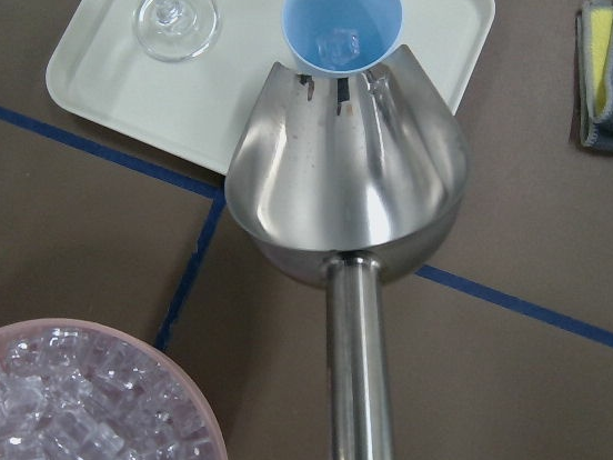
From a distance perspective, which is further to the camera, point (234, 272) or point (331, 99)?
point (234, 272)

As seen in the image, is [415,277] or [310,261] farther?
[415,277]

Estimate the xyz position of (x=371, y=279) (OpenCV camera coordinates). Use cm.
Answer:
(2.0, 1.5, 15.9)

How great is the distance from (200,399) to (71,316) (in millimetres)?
162

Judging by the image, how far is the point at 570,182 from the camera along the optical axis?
379 millimetres

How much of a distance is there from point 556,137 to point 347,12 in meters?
0.183

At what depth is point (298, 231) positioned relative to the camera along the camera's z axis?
181mm

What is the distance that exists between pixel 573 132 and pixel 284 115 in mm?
277

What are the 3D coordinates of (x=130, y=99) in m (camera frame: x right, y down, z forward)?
(-0.139, -0.103, 0.409)

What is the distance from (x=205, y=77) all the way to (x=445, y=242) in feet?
0.743

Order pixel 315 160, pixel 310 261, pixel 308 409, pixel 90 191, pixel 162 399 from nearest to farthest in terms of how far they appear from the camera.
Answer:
pixel 310 261, pixel 315 160, pixel 162 399, pixel 308 409, pixel 90 191

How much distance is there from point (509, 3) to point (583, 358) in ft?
0.906

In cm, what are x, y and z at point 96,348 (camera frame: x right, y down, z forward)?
(-12.4, 7.0, 30.5)

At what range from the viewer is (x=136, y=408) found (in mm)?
311

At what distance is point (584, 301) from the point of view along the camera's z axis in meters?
0.365

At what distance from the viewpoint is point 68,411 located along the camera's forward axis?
313mm

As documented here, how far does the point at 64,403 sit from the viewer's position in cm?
31.3

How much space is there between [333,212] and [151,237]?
0.249 metres

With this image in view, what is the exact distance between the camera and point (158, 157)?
1.318 feet

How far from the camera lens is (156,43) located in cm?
41.5

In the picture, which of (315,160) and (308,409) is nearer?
(315,160)

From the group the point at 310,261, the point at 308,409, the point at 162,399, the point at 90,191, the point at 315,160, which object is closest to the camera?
the point at 310,261

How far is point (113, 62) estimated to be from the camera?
415mm
